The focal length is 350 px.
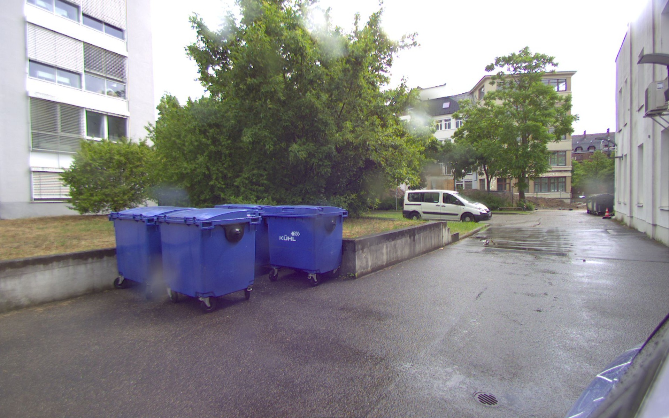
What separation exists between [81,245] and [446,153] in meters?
33.1

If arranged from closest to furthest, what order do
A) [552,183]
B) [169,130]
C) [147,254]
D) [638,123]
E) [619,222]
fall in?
[147,254] → [169,130] → [638,123] → [619,222] → [552,183]

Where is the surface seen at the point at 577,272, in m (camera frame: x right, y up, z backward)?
(4.88, -1.27, -6.82)

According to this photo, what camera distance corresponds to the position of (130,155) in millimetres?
13516

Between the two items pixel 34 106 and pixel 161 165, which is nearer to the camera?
pixel 161 165

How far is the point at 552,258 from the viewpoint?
8.52 meters

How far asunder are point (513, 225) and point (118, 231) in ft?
55.5

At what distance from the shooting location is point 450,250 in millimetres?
10019

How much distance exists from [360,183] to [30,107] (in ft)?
47.9

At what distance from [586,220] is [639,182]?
4850 mm

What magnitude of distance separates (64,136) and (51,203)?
3040mm

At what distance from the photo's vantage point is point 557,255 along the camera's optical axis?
885cm

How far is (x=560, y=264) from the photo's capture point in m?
7.64

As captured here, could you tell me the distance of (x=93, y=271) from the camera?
18.1ft

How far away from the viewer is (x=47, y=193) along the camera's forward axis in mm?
15425

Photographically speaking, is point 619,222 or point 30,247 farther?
point 619,222

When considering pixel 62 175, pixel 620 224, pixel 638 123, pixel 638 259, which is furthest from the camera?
pixel 620 224

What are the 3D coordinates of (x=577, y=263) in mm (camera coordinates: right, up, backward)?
(5486, -1251, -7673)

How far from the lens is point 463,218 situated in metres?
18.7

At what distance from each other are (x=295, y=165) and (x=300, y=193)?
3.11 ft

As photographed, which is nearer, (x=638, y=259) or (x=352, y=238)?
(x=352, y=238)

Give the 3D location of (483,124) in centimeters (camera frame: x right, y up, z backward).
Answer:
(1558, 783, -3501)

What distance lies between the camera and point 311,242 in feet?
18.8
